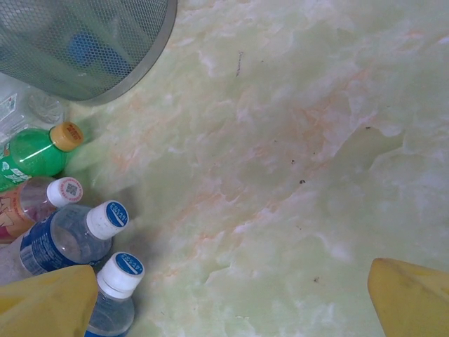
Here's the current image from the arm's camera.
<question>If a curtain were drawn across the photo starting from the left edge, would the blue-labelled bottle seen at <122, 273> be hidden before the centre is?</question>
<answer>yes</answer>
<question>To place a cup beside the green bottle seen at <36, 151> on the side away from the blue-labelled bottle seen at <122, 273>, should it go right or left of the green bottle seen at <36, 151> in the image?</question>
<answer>left</answer>
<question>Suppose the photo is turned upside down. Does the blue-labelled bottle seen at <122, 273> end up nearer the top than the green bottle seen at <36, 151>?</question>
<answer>yes</answer>
